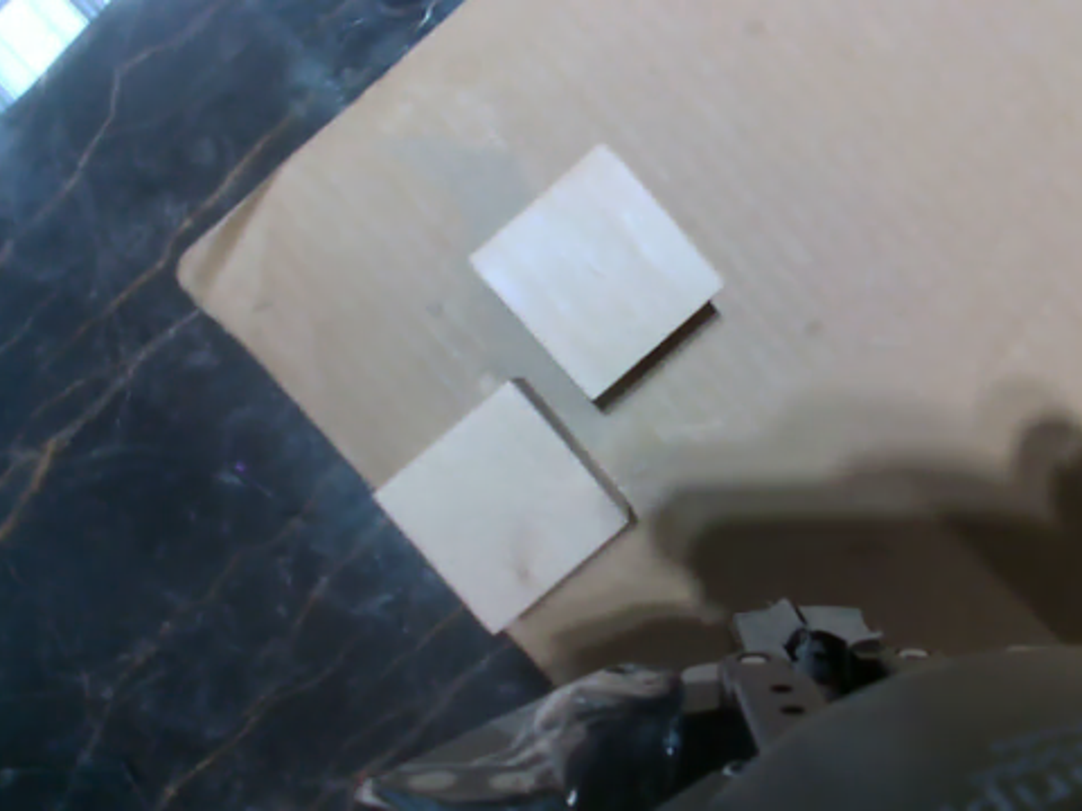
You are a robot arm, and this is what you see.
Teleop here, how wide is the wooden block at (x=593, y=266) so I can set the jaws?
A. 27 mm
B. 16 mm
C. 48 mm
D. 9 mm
C
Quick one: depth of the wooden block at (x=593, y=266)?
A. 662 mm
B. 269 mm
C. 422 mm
B
